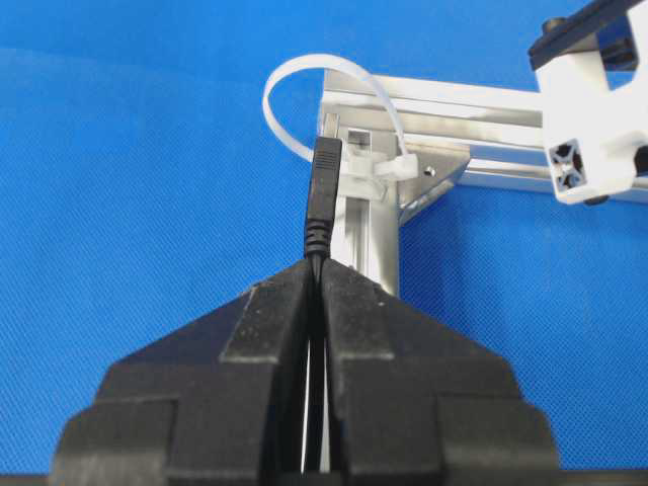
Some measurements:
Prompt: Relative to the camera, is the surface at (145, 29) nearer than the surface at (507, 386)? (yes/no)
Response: No

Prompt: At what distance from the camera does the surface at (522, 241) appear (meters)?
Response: 0.256 m.

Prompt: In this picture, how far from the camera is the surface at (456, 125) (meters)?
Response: The camera is 0.243 m from the surface at (456, 125).

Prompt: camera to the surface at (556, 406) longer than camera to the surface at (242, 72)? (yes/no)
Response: No

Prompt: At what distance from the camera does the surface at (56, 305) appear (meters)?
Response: Around 0.229 m.

